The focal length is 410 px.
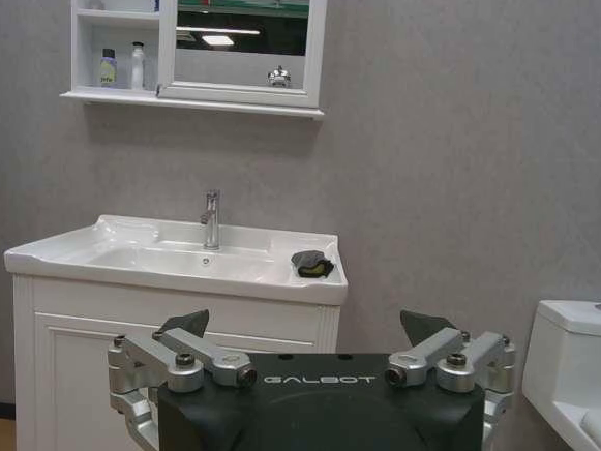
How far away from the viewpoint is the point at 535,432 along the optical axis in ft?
4.444

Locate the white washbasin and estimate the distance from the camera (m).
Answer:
[167,275], 0.875 m

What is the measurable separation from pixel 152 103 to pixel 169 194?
11.65 inches

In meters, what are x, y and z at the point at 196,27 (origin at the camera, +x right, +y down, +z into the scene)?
(-0.303, -0.574, 1.150)

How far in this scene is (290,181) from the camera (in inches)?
50.98

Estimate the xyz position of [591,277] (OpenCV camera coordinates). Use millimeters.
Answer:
(915, 165, 1297)

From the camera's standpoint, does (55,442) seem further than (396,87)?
No

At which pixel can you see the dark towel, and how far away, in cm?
(312, 264), 104.2 cm

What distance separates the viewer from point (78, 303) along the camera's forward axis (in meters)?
0.902

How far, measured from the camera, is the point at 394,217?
130.1cm

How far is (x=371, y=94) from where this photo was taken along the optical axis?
1.247m

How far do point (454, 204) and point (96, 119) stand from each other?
1180mm

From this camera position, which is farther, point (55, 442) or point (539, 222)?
point (539, 222)

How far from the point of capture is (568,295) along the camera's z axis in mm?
1306

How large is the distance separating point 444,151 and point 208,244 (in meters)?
0.788

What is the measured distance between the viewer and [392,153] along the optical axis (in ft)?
4.171

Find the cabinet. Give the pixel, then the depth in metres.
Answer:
[199,100], 1.165 metres

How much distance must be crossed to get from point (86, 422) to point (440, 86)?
133.3 cm

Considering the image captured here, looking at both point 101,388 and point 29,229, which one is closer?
point 101,388

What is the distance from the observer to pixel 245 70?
117.6 centimetres
